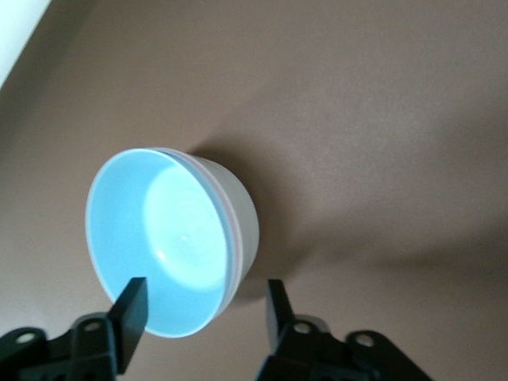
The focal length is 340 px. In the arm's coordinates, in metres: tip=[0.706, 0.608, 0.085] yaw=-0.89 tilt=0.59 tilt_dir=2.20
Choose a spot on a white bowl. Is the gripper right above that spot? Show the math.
White bowl: at (242, 223)
Where the gripper would land: (284, 247)
Gap right in the image ≈ -0.013 m
Gap up in the image ≈ 0.024 m
Image right, in the arm's axes = (cos(yaw), sin(yaw)) = (cos(-0.89), sin(-0.89)) = (0.629, -0.777)
Image up, in the arm's axes = (-sin(yaw), cos(yaw)) = (0.777, 0.629)
Move = gap right × image right + gap up × image up = -0.013 × (0.629, -0.777) + 0.024 × (0.777, 0.629) = (0.010, 0.025) m
Goal = tip + move = (0.706, 0.608) + (0.010, 0.025) = (0.716, 0.633) m
Length of the move = √(0.010² + 0.025²) = 0.027 m
Lined up (within 0.02 m)? 0.027 ≥ 0.02, so no
